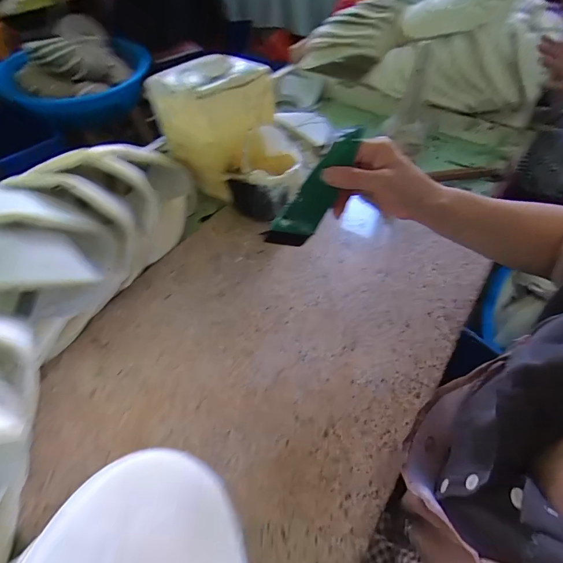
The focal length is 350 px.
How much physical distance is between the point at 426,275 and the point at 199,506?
37.7 cm

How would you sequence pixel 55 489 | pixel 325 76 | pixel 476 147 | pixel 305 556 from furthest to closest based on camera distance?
pixel 325 76, pixel 476 147, pixel 55 489, pixel 305 556

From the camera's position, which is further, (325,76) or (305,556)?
(325,76)

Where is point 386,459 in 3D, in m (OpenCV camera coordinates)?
(0.101, 0.172, 0.337)

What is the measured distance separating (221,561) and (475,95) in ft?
2.784

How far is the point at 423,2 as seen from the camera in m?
0.674

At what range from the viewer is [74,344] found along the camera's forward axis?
0.416m

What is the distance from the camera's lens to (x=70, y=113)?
3.897 feet

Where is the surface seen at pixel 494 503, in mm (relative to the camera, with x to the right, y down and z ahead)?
(134, 140, 220)

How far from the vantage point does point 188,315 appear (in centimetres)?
44.1

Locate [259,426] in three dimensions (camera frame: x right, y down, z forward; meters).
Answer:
(-0.022, 0.149, 0.361)

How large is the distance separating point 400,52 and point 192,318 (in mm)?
680

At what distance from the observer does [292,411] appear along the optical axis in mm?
367

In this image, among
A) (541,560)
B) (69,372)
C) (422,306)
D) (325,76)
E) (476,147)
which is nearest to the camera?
(541,560)

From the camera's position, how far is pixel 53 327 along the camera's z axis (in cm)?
38.5

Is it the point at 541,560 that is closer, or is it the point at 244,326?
the point at 541,560

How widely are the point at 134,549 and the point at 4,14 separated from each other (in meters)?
1.689

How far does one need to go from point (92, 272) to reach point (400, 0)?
77.6 centimetres

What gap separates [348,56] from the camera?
2.489 ft

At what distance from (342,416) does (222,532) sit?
0.151m

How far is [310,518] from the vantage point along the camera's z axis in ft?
1.021

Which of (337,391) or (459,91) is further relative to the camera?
(459,91)

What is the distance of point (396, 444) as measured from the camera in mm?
345
